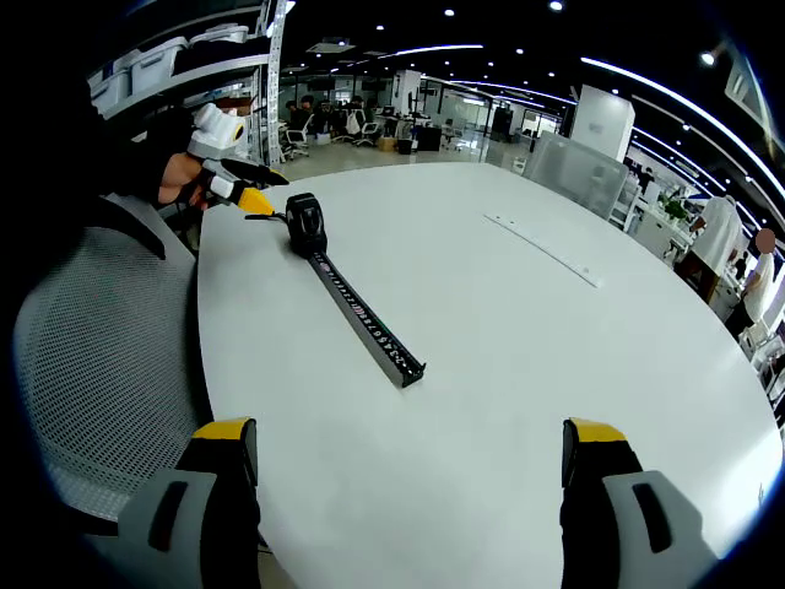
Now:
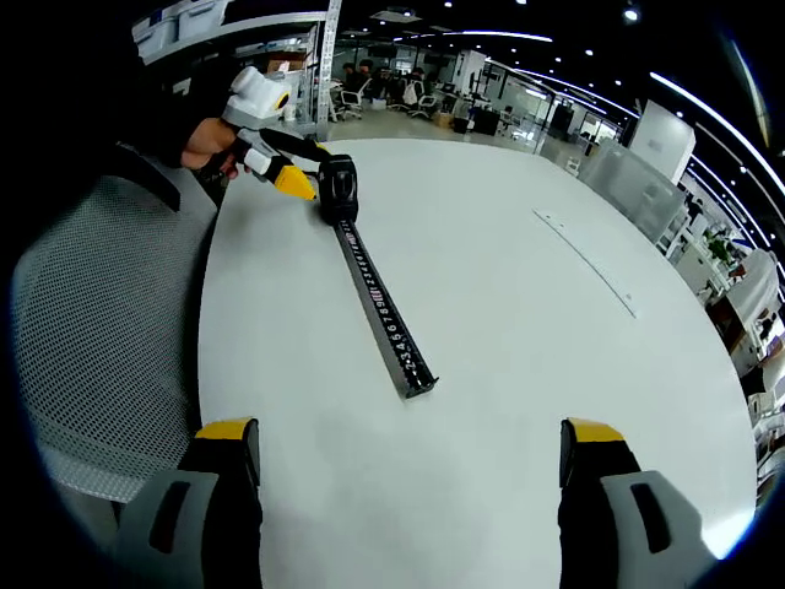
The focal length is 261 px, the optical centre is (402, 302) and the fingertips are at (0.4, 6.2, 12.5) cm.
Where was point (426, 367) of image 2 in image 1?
[413, 358]
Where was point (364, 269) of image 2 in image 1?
[343, 290]
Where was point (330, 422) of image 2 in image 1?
[326, 428]
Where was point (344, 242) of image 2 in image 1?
[320, 271]
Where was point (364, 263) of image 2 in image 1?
[342, 285]
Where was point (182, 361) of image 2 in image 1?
[189, 393]
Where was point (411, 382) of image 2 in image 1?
[403, 373]
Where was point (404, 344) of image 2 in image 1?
[390, 344]
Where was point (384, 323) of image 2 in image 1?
[370, 330]
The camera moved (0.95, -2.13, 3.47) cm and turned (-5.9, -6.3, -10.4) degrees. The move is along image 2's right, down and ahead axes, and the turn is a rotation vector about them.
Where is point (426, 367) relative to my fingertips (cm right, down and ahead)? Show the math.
Match in image 1: (413, 358)
Lens distortion: small
Corrected for the turn = (413, 358) rotated by (5.9, 6.3, 10.4) degrees = (434, 335)
Disparity in y = 335 - 367 = -32 px
Pixels from centre = 335 - 302 = 33 px
Depth = (focal length * move down - pixels from centre * move ahead) / disparity = (261 * (-2.13) - 33 * 3.47) / (-32) = (-555.93 - 114.51) / (-32) = -670.44 / (-32) = 21.0 cm
Right of the camera ≈ 2.0 cm
Down from the camera ≈ 5.4 cm
From the fingertips = (right, down, depth) - fingertips = (2.0, 5.4, 21.0) - (0.4, 6.2, 12.5) = (1.6, -0.8, 8.5) cm
Between the fingers? no
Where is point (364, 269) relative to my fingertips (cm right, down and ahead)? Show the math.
Match in image 1: (343, 290)
Lens distortion: too large to triangulate
Estimated depth ≈ 27.5 cm
Right of the camera = (x - centre x) * depth / focal length = (364 - 402) * 27.5 / 261 = -4.0 cm
Down from the camera = (y - centre y) * depth / focal length = (269 - 302) * 27.5 / 261 = -3.5 cm
From the fingertips = (right, down, depth) - fingertips = (-4.0, -3.5, 27.5) - (0.4, 6.2, 12.5) = (-4.4, -9.7, 15.0) cm
Between the fingers? no
